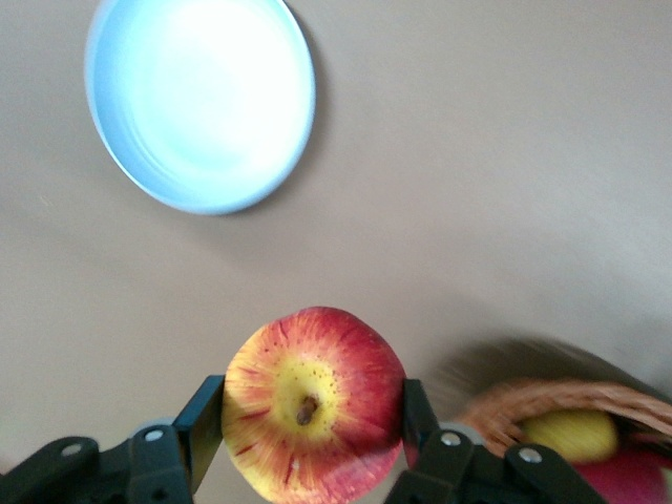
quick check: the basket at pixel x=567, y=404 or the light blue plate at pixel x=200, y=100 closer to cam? the basket
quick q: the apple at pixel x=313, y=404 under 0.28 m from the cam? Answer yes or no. yes
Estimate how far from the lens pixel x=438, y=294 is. 0.369 m
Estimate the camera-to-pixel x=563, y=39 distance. 0.304 m
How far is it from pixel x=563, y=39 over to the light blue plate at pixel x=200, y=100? 0.296 m
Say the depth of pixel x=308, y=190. 0.365 m
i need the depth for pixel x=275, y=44 0.330 m
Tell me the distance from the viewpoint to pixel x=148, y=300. 0.422 m
